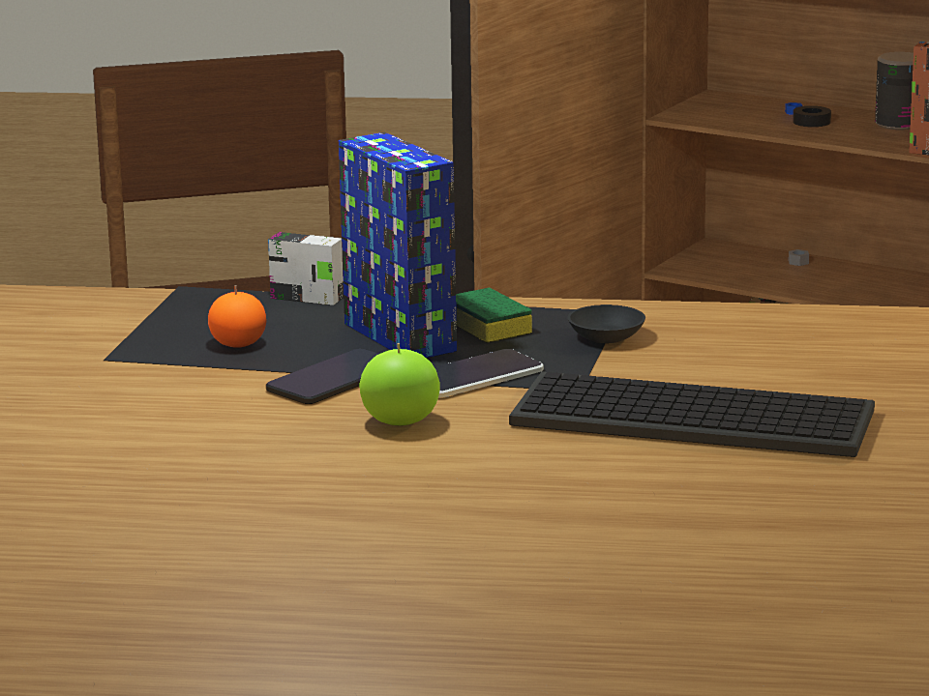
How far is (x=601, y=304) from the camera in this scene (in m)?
2.958

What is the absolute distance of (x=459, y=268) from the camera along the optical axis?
5.123 m

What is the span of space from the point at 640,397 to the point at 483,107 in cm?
121.9

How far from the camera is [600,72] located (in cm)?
405.5

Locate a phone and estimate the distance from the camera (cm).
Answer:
[323,378], 279.4 cm

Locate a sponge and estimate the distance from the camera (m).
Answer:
[492, 315], 2.914 m

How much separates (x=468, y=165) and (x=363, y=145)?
2173 millimetres

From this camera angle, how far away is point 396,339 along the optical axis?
2.880 m

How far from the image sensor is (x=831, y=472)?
255.1 cm

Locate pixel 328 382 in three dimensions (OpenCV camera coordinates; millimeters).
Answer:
(-146, 37, 2782)

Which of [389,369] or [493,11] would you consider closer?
[389,369]

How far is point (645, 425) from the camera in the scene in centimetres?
263.5

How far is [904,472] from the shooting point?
2548 mm

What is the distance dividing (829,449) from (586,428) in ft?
0.816

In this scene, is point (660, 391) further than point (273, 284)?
No

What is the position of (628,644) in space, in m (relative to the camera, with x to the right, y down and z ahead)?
(0.139, 0.252, 2.205)

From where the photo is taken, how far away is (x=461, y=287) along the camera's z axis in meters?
5.137

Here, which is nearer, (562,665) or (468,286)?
(562,665)
